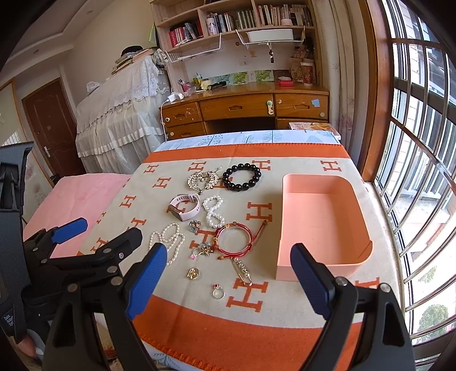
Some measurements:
Q: Does the pink watch measure less than 0.1 metres from side to side?
[A] No
[B] Yes
A: B
Q: What's nearer the camera in this picture, the pink watch or the pink tray?
[A] the pink watch
[B] the pink tray
A: B
